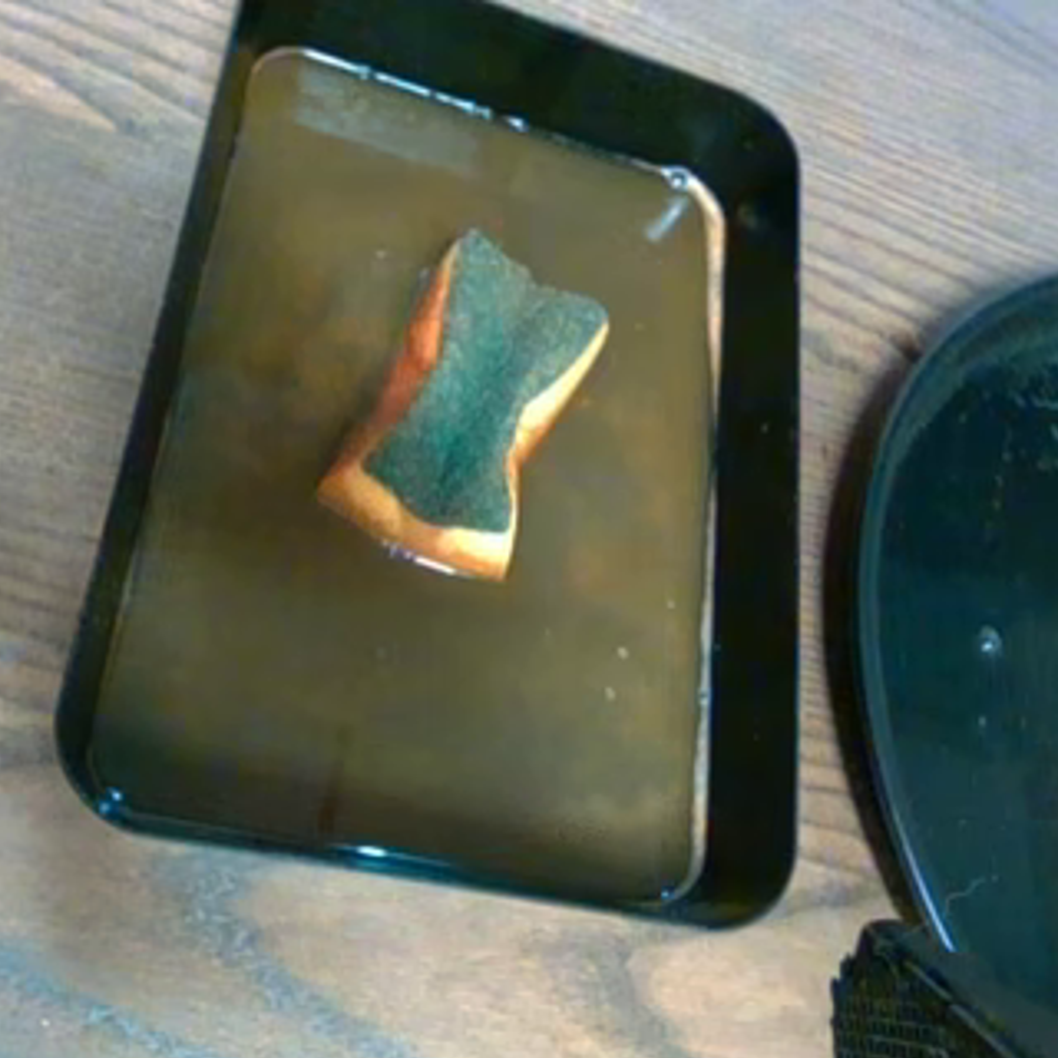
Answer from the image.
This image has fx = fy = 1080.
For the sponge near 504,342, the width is 1.9 inches.
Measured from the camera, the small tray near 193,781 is 10.7 inches away.
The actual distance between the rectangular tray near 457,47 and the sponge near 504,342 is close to 4.4 inches.
